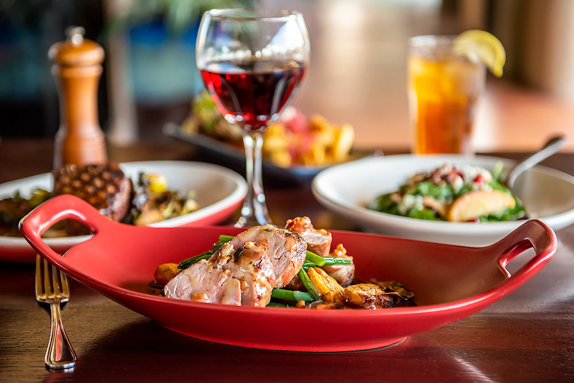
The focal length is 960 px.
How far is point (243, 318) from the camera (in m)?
0.613
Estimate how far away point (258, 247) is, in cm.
64.8
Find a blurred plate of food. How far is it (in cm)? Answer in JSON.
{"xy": [280, 141], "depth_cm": 111.2}
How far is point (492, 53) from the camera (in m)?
1.049
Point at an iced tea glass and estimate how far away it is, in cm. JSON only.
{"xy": [442, 95], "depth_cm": 108.4}
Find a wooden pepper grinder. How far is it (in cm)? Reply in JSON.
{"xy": [77, 100], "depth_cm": 103.1}
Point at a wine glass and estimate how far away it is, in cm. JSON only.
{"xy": [252, 79], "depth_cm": 85.1}
